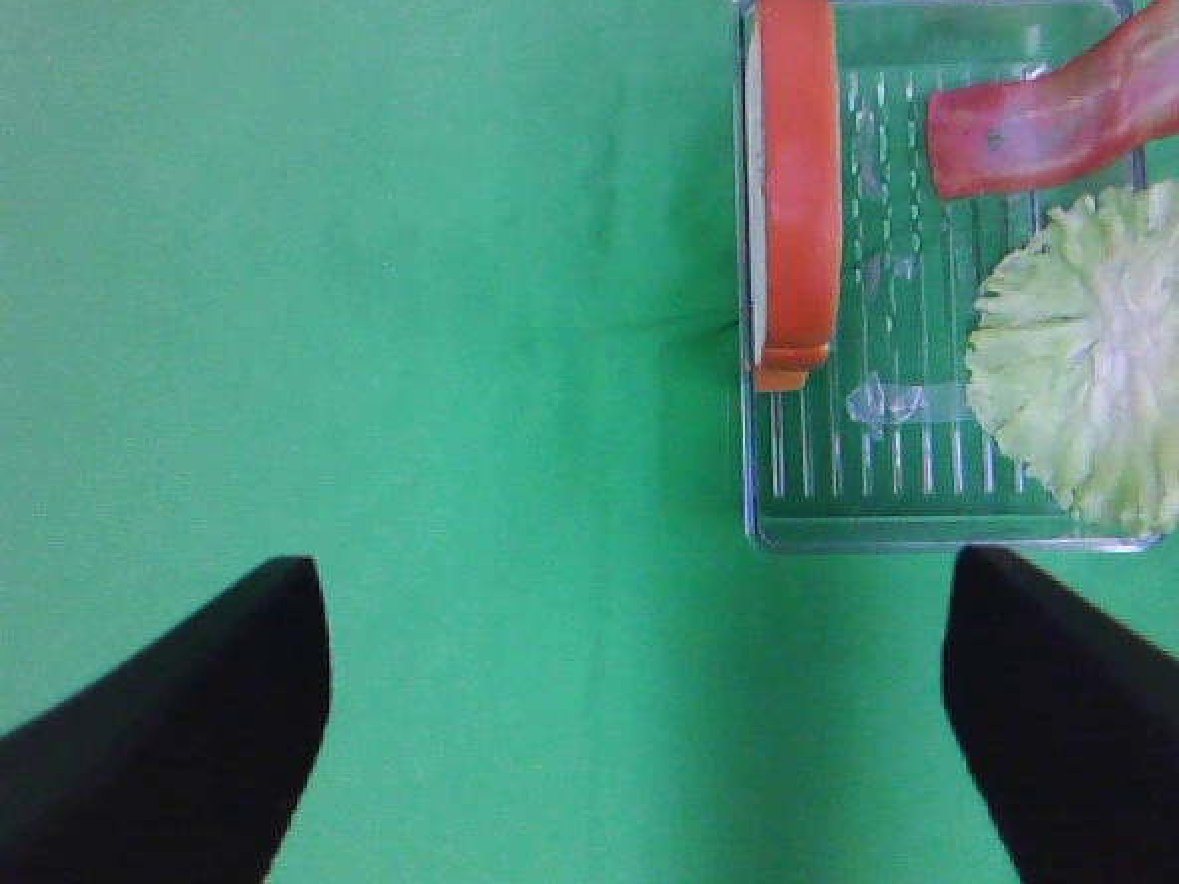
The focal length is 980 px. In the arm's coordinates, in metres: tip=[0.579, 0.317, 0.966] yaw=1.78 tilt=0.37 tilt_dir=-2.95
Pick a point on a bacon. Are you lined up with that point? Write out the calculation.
Bacon: pixel (1176, 66)
Going straight down, the gripper lands at: (615, 454)
Gap right in the picture ≈ 0.171 m
Gap up in the picture ≈ 0.127 m
Picture right, in the arm's axes = (cos(yaw), sin(yaw)) = (cos(1.78), sin(1.78)) = (-0.208, 0.978)
Picture up, in the arm's axes = (-sin(yaw), cos(yaw)) = (-0.978, -0.208)
Move = gap right × picture right + gap up × picture up = 0.171 × (-0.208, 0.978) + 0.127 × (-0.978, -0.208) = (-0.160, 0.141) m
New position = tip + move = (0.579, 0.317) + (-0.160, 0.141) = (0.419, 0.458) m
Distance to move = √((-0.160)² + 0.141²) = 0.213 m
Lined up (within 0.02 m)? 0.213 ≥ 0.02, so no
